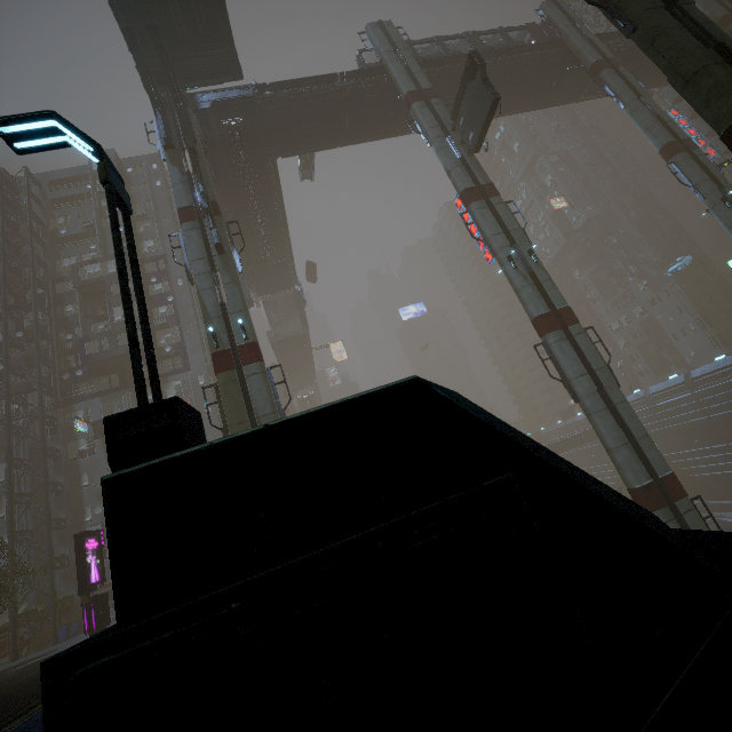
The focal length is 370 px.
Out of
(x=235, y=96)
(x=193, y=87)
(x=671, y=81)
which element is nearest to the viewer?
(x=671, y=81)

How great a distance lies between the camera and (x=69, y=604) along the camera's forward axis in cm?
2912

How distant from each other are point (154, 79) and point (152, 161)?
2952 cm

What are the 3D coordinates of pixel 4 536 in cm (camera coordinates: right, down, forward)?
(-3006, 1420, 3039)

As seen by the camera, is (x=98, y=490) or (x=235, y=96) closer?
(x=235, y=96)

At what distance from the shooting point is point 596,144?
64.1 meters

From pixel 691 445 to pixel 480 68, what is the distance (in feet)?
154

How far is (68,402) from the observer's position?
114 ft

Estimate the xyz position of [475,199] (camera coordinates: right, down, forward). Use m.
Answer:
(6.44, -9.82, 21.59)

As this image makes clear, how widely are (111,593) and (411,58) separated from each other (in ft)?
155

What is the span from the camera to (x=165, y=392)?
35812 millimetres

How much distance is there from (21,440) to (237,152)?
102 ft

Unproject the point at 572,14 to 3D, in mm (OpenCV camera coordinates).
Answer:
(16825, -28663, 29828)

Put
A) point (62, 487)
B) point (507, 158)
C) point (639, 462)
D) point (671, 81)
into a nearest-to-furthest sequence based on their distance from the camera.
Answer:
point (671, 81)
point (639, 462)
point (62, 487)
point (507, 158)

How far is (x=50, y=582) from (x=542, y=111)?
92.5 meters

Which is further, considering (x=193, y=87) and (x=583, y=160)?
(x=583, y=160)

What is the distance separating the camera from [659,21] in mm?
10586

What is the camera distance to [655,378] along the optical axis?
197 feet

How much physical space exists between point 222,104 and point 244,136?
2331 millimetres

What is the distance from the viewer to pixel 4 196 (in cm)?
4009

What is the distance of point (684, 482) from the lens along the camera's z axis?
44906 mm

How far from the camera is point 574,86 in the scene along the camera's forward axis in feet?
112

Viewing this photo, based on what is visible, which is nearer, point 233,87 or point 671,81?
point 671,81
